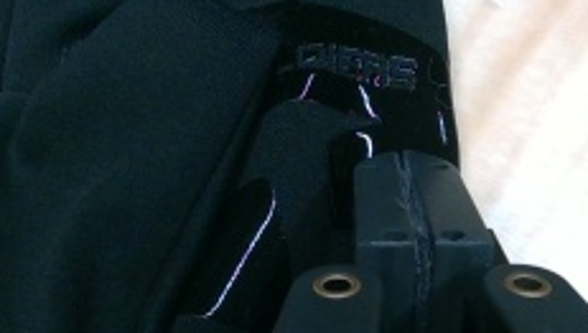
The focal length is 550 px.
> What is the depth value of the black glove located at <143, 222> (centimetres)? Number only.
10.2
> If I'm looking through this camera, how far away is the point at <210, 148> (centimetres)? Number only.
10.7
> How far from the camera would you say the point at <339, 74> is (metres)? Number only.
0.111
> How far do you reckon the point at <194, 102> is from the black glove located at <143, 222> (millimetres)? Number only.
24
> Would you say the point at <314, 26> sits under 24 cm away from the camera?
Yes.
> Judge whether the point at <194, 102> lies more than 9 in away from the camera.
No.
